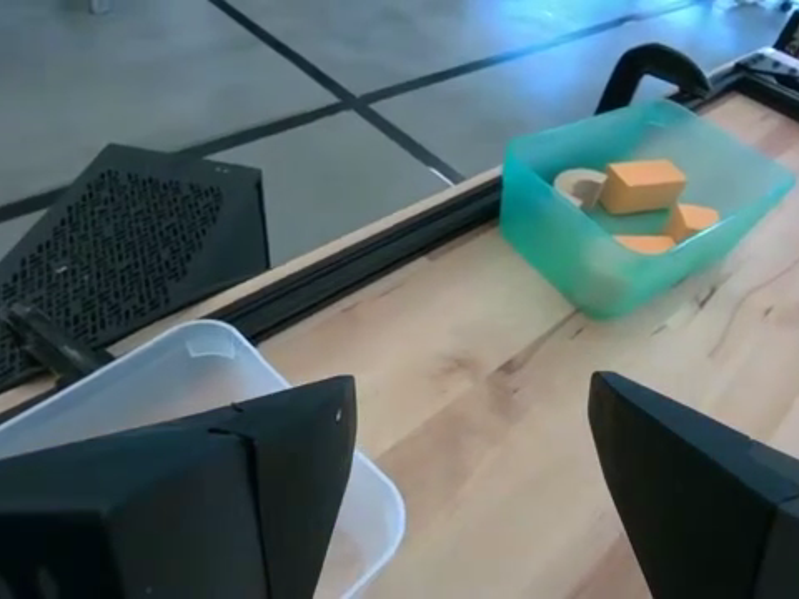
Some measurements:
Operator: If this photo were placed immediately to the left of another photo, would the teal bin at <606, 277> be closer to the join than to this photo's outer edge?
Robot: yes
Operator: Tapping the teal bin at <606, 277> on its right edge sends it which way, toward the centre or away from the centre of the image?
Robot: toward the centre
